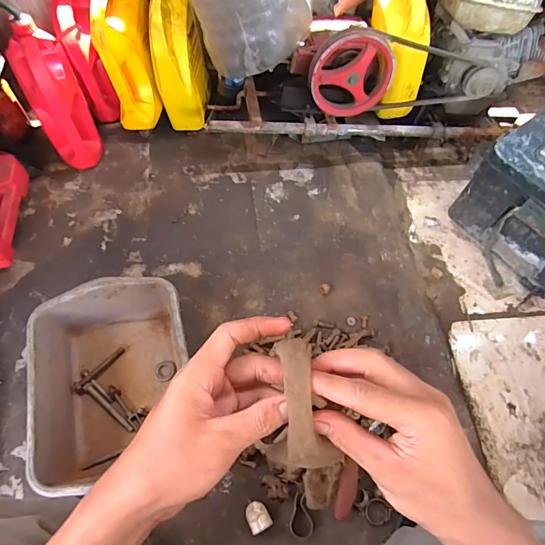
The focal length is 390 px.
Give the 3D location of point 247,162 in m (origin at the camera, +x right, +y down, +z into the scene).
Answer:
(-0.068, -0.298, 1.051)

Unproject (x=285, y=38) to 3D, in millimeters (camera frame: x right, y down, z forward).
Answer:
(26, -494, 822)

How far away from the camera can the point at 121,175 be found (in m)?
1.005

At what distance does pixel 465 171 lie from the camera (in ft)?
3.556

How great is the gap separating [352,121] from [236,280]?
526 mm

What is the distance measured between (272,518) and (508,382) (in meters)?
0.550

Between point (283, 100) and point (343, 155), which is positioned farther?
point (343, 155)

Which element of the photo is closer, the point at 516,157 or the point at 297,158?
the point at 516,157

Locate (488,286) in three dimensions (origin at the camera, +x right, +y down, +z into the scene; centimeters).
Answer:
(50.9, 3.3, 92.0)

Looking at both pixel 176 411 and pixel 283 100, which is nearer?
pixel 176 411

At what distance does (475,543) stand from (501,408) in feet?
2.235

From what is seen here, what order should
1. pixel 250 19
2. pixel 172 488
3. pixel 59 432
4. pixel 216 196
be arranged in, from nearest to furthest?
pixel 172 488
pixel 59 432
pixel 250 19
pixel 216 196

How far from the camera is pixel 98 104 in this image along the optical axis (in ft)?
3.349

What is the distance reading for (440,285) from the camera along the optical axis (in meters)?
0.912

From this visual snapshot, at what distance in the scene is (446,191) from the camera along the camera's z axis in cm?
105.2

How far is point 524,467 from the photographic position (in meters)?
0.739

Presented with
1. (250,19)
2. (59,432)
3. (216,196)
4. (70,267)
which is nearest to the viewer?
(59,432)

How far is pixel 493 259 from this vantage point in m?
0.954

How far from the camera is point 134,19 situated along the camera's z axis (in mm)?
894

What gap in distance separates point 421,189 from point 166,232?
0.678 meters

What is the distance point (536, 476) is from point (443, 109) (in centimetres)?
85.2

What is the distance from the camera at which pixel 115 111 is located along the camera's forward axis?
106.0 centimetres

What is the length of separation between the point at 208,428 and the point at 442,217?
0.944m
